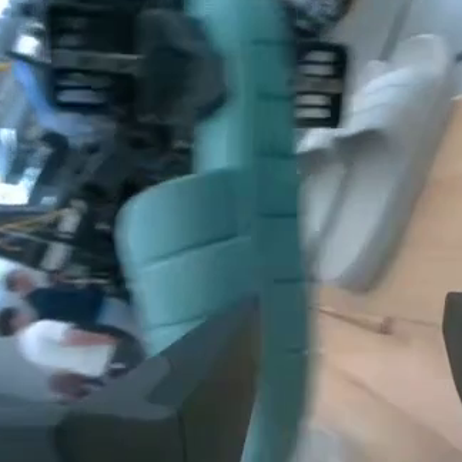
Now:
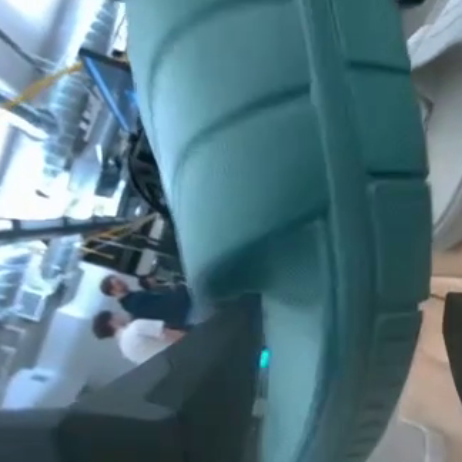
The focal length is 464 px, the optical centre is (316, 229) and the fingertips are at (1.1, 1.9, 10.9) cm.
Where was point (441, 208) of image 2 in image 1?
[352, 256]
